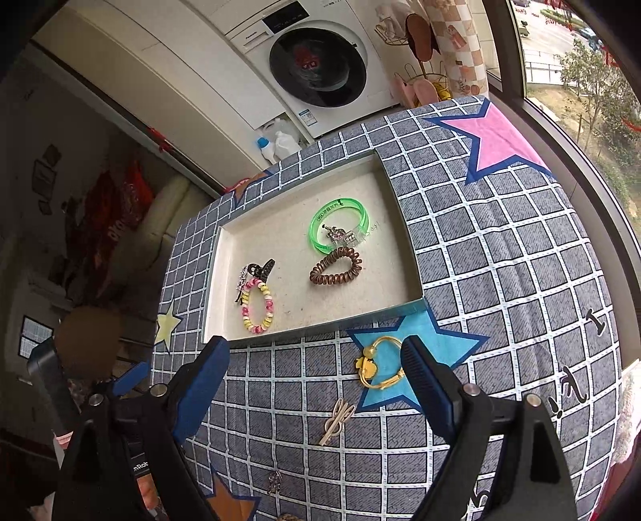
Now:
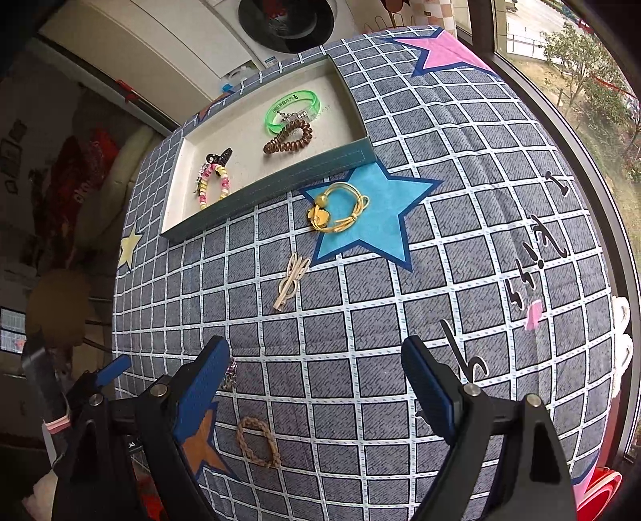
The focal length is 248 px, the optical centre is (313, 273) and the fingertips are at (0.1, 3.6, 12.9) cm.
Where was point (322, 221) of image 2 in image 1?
[369, 375]
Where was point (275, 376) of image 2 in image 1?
[316, 491]
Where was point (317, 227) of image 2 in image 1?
[365, 381]
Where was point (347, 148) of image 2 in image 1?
[401, 307]
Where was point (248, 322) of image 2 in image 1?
[294, 446]
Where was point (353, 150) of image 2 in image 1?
[406, 306]
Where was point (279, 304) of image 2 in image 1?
[324, 441]
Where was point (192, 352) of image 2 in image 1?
[237, 454]
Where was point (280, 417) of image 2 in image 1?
[317, 518]
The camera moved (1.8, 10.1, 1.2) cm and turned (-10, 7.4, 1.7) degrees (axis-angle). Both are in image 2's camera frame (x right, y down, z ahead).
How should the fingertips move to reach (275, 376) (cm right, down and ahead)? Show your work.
Match in image 1: (316, 491)
Lens distortion: too large to triangulate
Estimated depth ≈ 21.1 cm
Right of the camera ≈ -3.4 cm
Down from the camera ≈ 9.4 cm
From the fingertips = (right, down, depth) - fingertips = (-3.4, 9.4, 21.1) - (0.1, 3.6, 12.9) = (-3.5, 5.8, 8.2) cm
Would the fingertips close on that exact spot? no
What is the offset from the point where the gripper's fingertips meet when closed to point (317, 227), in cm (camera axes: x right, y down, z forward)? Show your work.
Match in image 1: (365, 381)
Lens distortion: too large to triangulate
Estimated depth ≈ 21.5 cm
Right of the camera = (x - centre x) · depth / focal length = (317 - 313) · 21.5 / 248 = 0.3 cm
Down from the camera = (y - centre y) · depth / focal length = (227 - 273) · 21.5 / 248 = -4.0 cm
From the fingertips = (right, down, depth) - fingertips = (0.3, -4.0, 21.5) - (0.1, 3.6, 12.9) = (0.2, -7.6, 8.6) cm
Would the fingertips close on that exact spot? no
